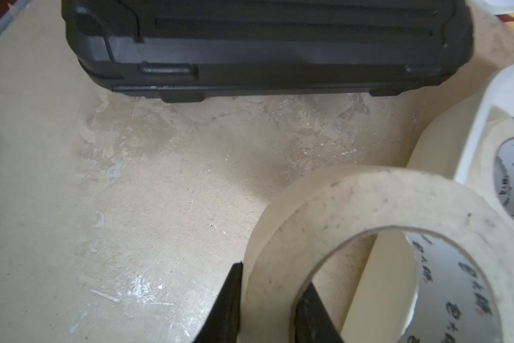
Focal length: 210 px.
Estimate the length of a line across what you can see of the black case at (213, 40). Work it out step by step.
Actual span ≈ 34.3 cm
Edges: (67, 40), (472, 40)
Span in the image = 472 - 67 = 405 px
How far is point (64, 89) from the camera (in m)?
0.201
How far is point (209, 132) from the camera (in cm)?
22.0
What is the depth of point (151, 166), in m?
0.206
